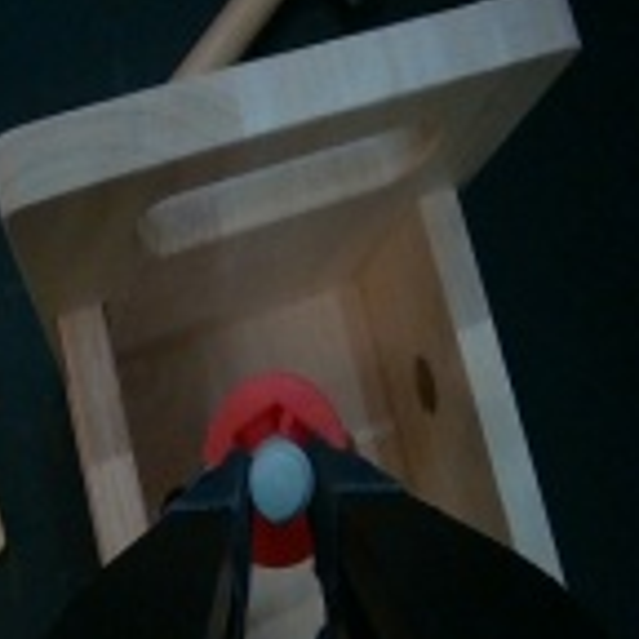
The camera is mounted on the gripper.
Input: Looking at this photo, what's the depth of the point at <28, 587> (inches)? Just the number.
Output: 8.7
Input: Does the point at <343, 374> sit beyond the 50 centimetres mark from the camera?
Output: no
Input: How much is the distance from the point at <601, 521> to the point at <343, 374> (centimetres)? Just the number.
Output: 10.8
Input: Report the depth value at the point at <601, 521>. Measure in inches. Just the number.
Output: 10.7
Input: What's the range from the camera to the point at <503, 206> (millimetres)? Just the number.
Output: 292
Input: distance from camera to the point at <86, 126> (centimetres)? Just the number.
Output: 13.1
